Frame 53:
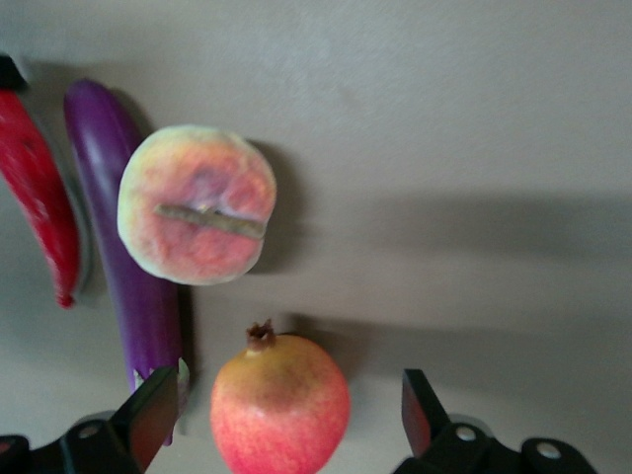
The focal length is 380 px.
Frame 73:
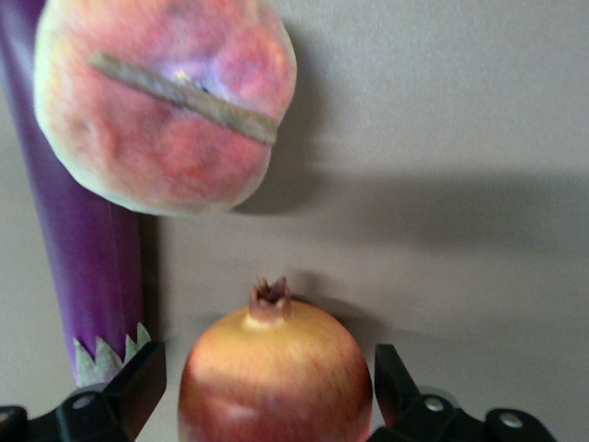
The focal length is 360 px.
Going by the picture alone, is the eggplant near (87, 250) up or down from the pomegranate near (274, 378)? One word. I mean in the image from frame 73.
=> Up.
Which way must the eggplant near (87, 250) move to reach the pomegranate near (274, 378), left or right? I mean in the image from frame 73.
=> Right.
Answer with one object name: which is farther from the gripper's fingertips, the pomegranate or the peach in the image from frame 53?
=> The peach.
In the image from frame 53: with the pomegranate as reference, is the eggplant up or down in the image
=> Up.
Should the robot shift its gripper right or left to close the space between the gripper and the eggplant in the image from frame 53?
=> Left.
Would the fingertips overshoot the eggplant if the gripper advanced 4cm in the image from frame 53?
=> No.
